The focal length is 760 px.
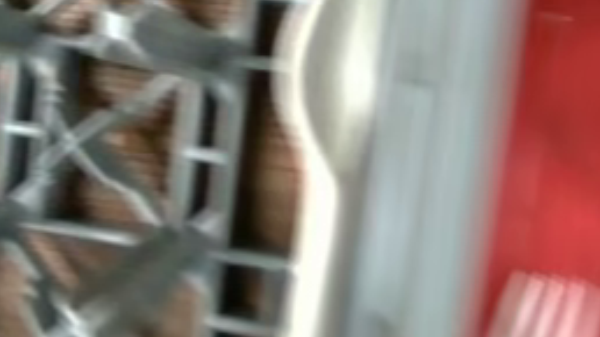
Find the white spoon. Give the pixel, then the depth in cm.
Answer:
(333, 56), 17.8 cm

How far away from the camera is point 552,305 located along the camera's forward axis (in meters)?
0.212

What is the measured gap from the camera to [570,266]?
0.211m

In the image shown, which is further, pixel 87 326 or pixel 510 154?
pixel 510 154

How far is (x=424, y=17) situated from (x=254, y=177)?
8.4 centimetres

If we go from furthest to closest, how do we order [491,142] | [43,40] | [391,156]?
1. [43,40]
2. [391,156]
3. [491,142]

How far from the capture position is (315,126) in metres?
0.173

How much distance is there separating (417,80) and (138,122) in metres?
0.094

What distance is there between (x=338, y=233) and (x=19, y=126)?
0.317 ft

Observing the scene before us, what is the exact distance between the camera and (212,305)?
20.3 centimetres

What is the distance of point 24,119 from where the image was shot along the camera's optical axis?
20.4cm

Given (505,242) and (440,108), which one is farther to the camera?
(505,242)

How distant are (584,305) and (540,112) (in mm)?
53

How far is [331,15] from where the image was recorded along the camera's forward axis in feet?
0.574

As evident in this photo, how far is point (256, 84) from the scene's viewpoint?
20.6 cm

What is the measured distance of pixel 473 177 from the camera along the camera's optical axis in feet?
0.375

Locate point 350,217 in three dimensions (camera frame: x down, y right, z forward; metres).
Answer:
(0.011, 0.010, 0.168)

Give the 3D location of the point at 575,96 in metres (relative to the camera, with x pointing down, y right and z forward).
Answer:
(-0.019, 0.073, 0.208)
